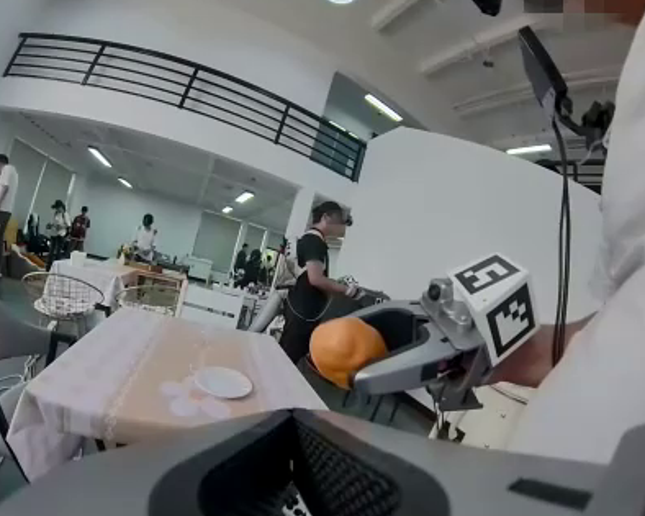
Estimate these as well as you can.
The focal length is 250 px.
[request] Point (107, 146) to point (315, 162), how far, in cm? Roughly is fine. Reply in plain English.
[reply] Point (107, 146) and point (315, 162) sit about 385 cm from each other.
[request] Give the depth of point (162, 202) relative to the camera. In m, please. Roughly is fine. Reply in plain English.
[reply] The z-distance from the camera to point (162, 202) is 6.24 m.
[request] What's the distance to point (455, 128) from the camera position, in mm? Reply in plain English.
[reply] The camera sees point (455, 128) at a depth of 5787 mm.
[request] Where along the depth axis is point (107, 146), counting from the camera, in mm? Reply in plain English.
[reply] The depth of point (107, 146) is 3443 mm.
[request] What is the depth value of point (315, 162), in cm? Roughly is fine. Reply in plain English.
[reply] Looking through the camera, point (315, 162) is about 403 cm away.
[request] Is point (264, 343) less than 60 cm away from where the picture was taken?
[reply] no
